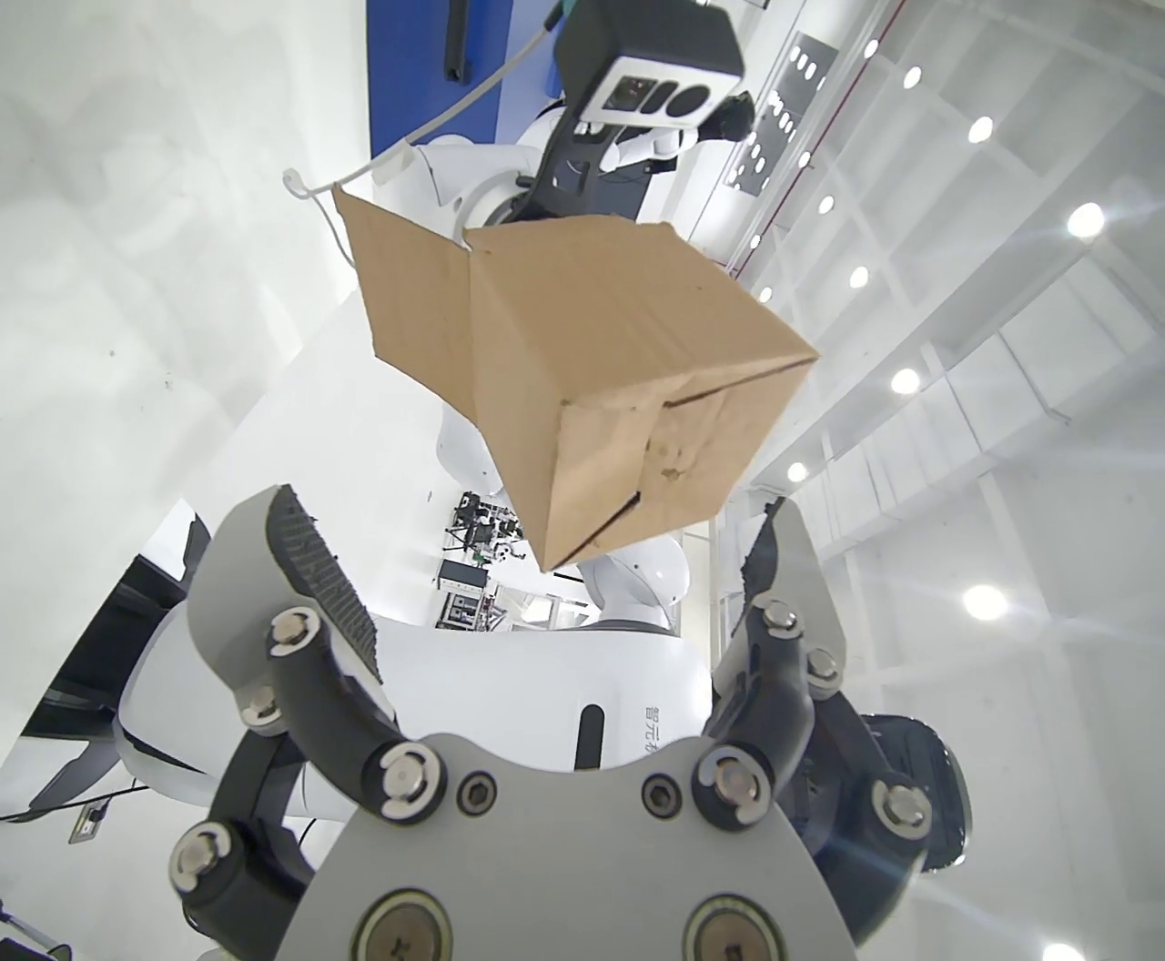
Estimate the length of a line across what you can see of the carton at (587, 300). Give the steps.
Physical size ≈ 12.1 cm
Edge pixels: (452, 406), (675, 233)
Apparent size = sqrt((675 - 452)^2 + (406 - 233)^2) = 282 px
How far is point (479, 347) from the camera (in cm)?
16.6
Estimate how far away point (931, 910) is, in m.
2.86
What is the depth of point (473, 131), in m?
0.53
